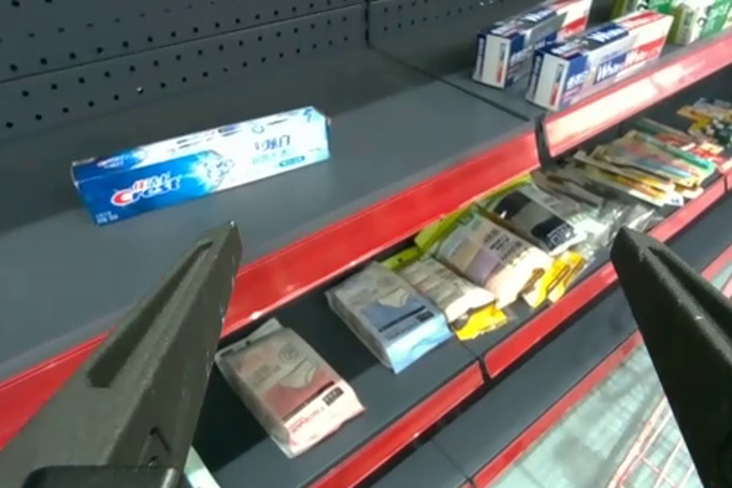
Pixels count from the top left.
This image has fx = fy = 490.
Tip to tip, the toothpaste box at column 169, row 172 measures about 205 millimetres.
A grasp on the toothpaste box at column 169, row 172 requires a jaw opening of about 51 millimetres.
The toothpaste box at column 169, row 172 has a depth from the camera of 394 millimetres.
